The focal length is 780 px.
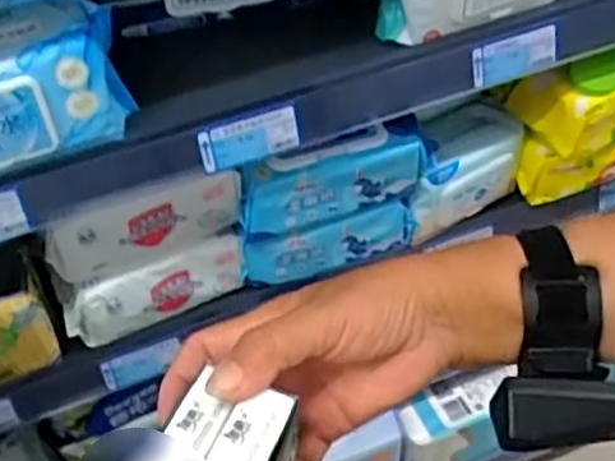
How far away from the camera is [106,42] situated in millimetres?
553

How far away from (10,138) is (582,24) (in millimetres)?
484

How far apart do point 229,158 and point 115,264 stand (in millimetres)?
164

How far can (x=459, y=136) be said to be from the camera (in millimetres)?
846

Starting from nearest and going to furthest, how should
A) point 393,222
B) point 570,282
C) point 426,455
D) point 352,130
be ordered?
point 570,282 < point 352,130 < point 393,222 < point 426,455

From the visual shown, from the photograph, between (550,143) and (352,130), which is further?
(550,143)

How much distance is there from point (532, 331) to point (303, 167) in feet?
1.19

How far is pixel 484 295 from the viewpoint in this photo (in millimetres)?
385

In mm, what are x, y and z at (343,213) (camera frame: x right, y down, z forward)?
(35, -16, 759)

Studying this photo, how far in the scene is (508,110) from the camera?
830 mm

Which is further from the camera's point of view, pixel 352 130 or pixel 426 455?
pixel 426 455

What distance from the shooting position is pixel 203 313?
79.5 centimetres

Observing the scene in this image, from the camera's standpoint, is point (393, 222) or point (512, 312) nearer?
point (512, 312)

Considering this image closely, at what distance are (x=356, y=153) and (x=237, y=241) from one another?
0.472ft

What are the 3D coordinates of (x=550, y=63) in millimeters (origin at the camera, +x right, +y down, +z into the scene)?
(216, -149, 709)

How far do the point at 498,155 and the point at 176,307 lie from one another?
0.36m

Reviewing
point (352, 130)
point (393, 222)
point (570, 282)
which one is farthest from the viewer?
point (393, 222)

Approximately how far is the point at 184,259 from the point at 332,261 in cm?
16.0

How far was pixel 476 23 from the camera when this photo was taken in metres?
0.66

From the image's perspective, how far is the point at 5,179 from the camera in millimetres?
566

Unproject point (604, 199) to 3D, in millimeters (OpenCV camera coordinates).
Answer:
(339, -35, 916)

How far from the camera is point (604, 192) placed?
90.6cm

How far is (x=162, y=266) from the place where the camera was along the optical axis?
2.414ft
